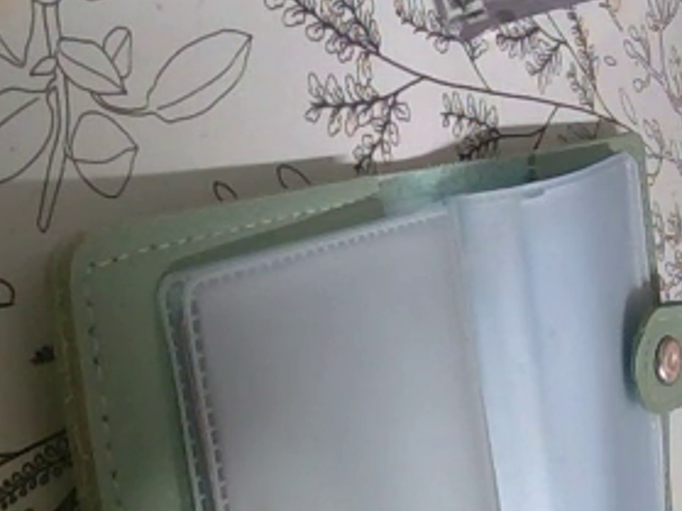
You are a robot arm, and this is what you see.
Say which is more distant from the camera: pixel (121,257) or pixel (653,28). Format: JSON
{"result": "pixel (653,28)"}
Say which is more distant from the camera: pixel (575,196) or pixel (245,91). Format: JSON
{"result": "pixel (575,196)"}
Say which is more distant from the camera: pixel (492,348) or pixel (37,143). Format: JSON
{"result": "pixel (492,348)"}
